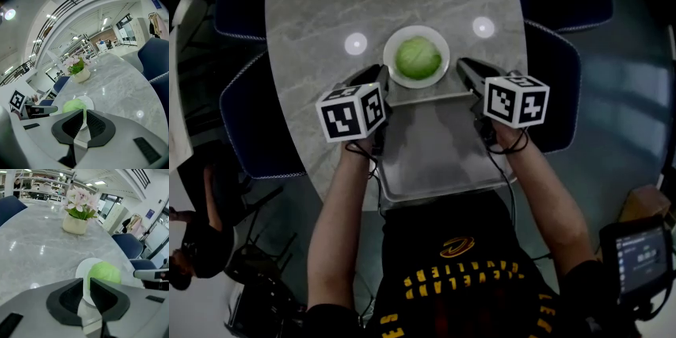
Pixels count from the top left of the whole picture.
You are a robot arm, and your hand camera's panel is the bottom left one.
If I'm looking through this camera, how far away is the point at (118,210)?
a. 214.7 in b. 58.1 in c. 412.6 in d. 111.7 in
d
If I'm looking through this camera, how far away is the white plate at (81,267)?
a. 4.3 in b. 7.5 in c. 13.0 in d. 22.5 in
b
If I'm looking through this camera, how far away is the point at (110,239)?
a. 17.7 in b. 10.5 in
a
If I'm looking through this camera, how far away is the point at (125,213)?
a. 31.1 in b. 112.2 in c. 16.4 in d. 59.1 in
b
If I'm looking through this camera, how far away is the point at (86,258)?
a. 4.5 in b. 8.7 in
b
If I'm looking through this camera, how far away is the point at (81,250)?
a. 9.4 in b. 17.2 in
a
